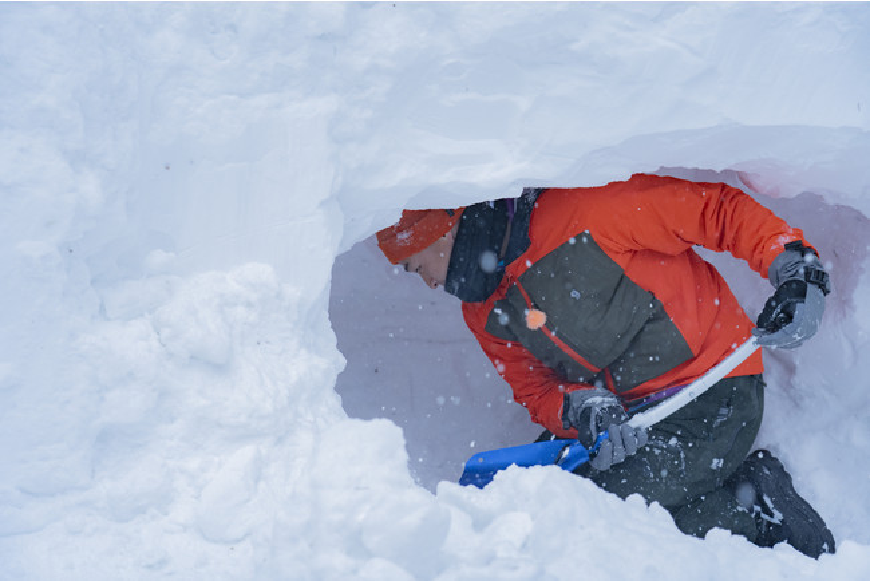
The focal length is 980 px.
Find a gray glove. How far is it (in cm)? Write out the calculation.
Location: (793, 299)
Endpoints: (779, 347), (807, 248)
Apparent size = sqrt((807 - 779)^2 + (347 - 248)^2) = 103 px
Actual size: about 21.2 cm
Distance from the camera = focal length * actual size / apparent size = 980 * 21.2 / 103 = 201.7 cm
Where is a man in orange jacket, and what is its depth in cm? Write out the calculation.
Location: (635, 335)
Endpoints: (406, 210), (831, 536)
Apparent size = sqrt((831 - 406)^2 + (536 - 210)^2) = 536 px
Actual size: about 124.9 cm
Distance from the camera = focal length * actual size / apparent size = 980 * 124.9 / 536 = 228.4 cm
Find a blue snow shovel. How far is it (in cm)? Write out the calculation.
Location: (574, 447)
Endpoints: (462, 485), (756, 348)
Apparent size = sqrt((756 - 462)^2 + (485 - 348)^2) = 324 px
Actual size: about 74.9 cm
Distance from the camera = focal length * actual size / apparent size = 980 * 74.9 / 324 = 226.5 cm
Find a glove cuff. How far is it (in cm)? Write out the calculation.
Location: (799, 267)
Endpoints: (774, 260), (829, 276)
Apparent size = sqrt((829 - 774)^2 + (276 - 260)^2) = 57 px
Actual size: about 11.8 cm
Distance from the camera = focal length * actual size / apparent size = 980 * 11.8 / 57 = 202.9 cm
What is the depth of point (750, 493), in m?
2.40
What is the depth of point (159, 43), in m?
1.62
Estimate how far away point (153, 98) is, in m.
1.62
